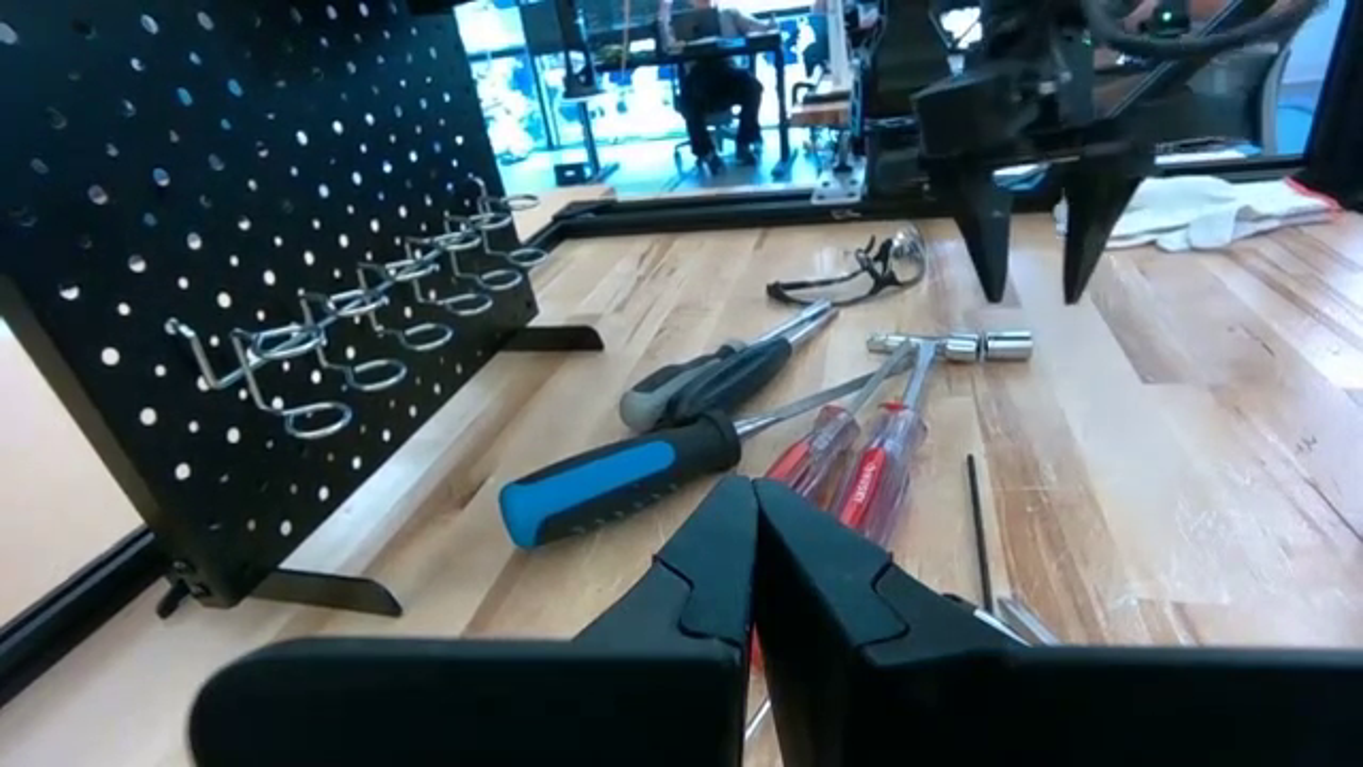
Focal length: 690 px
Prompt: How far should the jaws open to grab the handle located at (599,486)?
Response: ~3.5 centimeters

